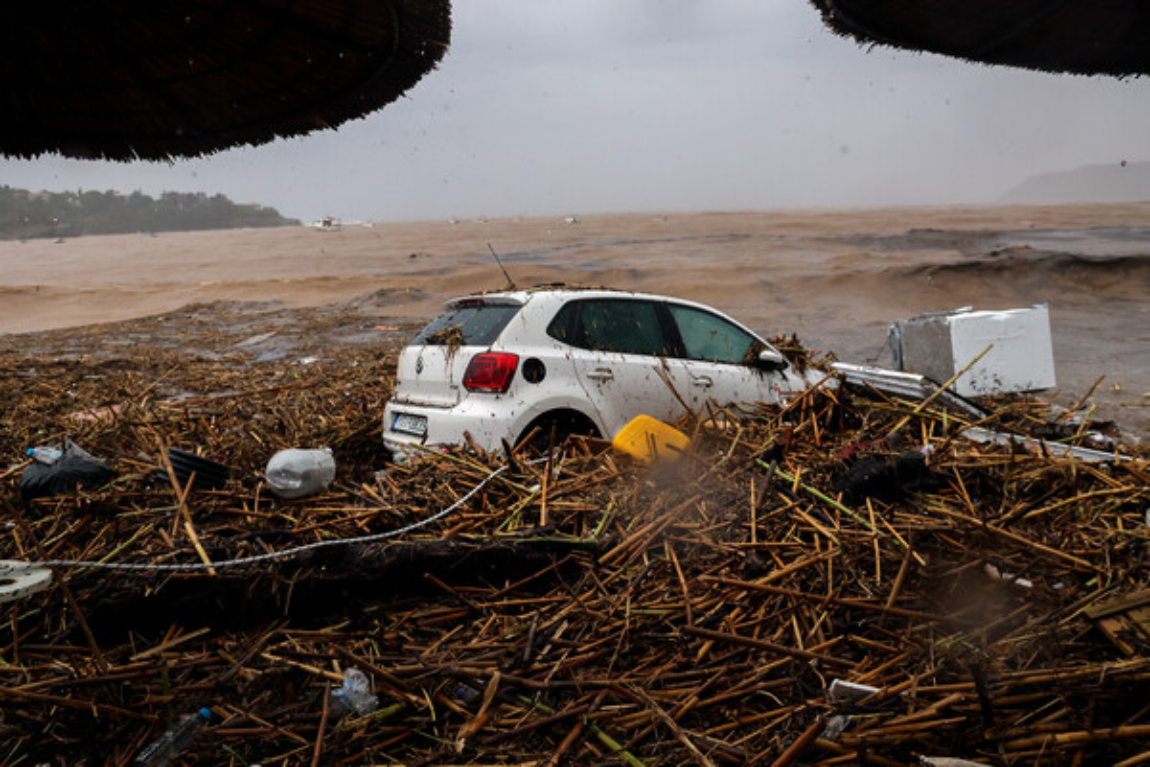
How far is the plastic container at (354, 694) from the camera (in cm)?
256.6
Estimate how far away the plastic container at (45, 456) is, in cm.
421.5
